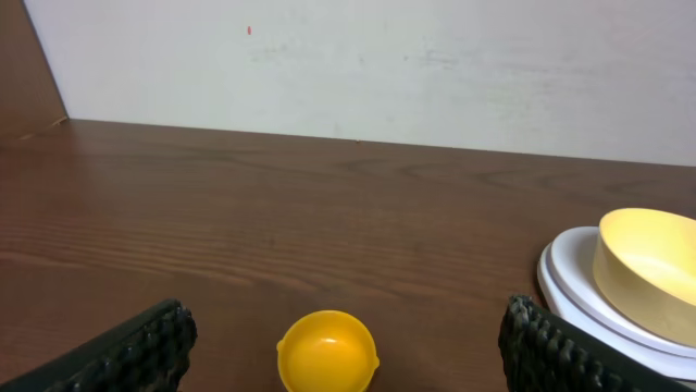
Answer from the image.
### Does the end effector need a leftward or rightward shift to align with the pale-yellow round shallow bowl at (638,290)?
right

### tcp to the pale-yellow round shallow bowl at (638,290) along the approach axis, how far
(in cm)
12.2 centimetres

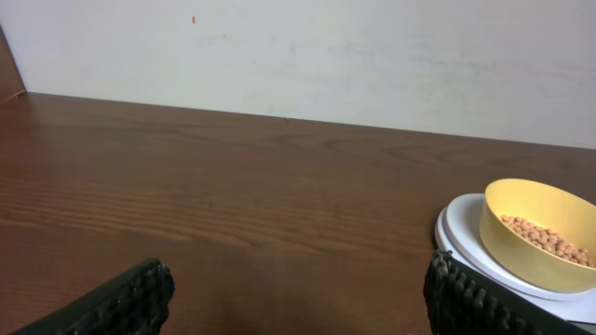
### Does the end effector need a leftward or rightward shift to align with the pale-yellow bowl at (526,199)?
right

### tcp to the pale-yellow bowl at (526,199) along the approach axis, how far
(in cm)
20.6 centimetres

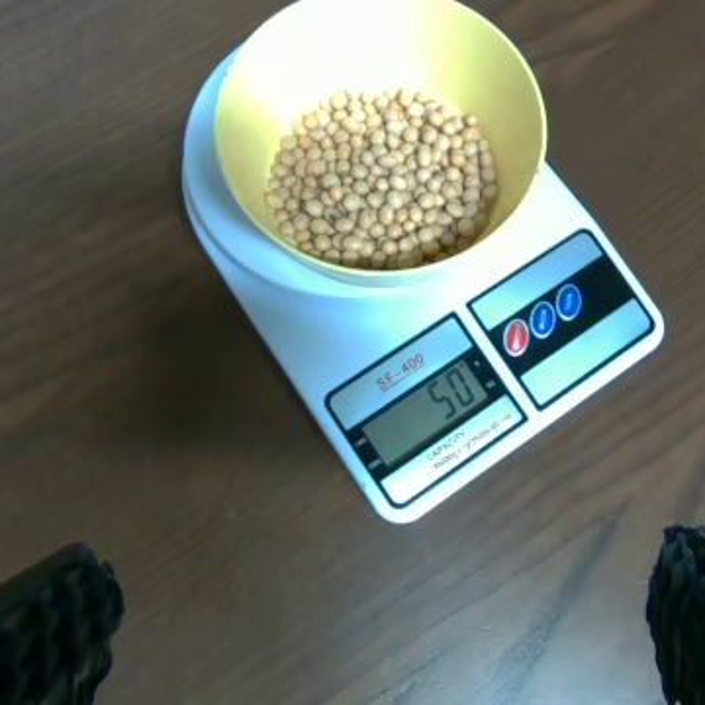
### Does the end effector need a leftward or rightward shift to align with the pale-yellow bowl at (337,46)?
left

### tcp to the white scale at (439,365) along the approach axis, how far
(in cm)
16.9 centimetres

